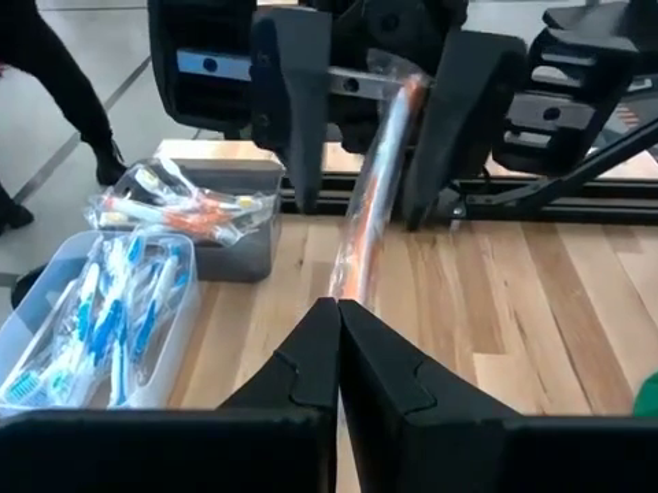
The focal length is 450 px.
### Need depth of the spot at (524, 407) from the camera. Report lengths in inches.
Around 15.6 in

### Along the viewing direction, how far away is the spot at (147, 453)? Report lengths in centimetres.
Around 3.4 cm

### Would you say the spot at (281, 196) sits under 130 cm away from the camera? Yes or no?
Yes

